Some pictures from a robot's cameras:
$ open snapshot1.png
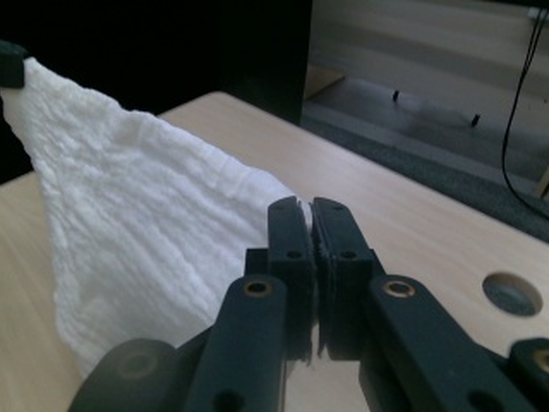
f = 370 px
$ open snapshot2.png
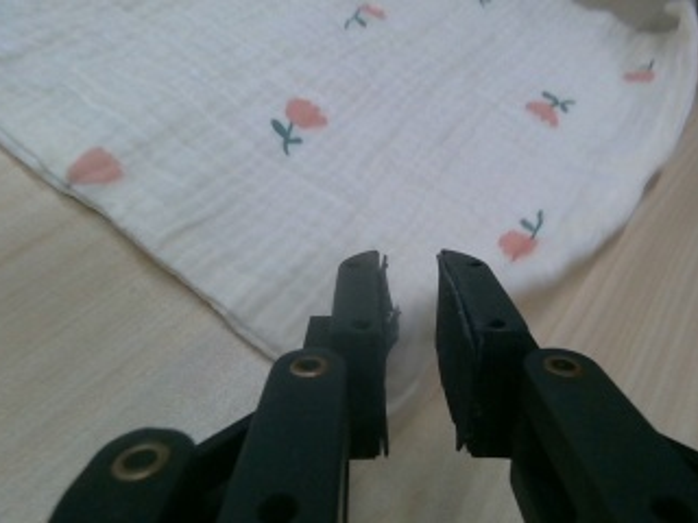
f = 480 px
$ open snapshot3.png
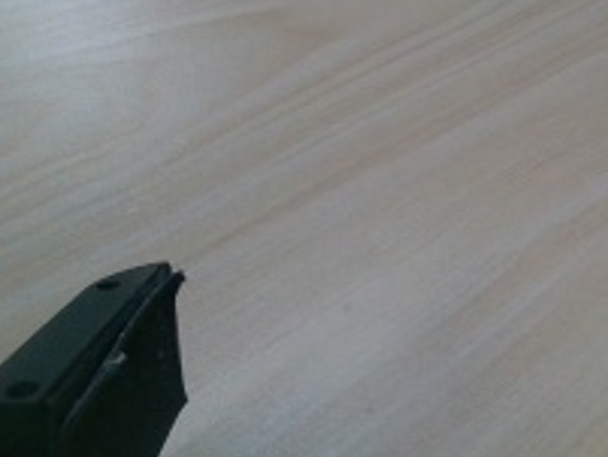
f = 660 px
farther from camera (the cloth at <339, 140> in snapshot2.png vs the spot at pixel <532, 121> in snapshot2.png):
The spot at pixel <532, 121> in snapshot2.png
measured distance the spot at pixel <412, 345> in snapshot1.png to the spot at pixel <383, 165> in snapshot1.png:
156.9 cm
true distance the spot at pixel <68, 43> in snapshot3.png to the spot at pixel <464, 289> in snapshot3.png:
13.0 cm
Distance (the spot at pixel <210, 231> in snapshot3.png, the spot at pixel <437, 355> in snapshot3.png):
6.1 cm
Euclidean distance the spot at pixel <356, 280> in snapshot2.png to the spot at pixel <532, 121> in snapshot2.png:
15.5 cm
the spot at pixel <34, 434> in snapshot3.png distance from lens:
6.4 cm
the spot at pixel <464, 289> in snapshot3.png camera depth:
15.9 cm
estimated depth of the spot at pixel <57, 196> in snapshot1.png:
20.2 cm
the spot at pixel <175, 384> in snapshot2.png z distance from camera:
12.4 cm
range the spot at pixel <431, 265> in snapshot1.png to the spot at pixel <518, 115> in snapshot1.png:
117.2 cm
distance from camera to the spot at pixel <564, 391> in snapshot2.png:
6.3 cm
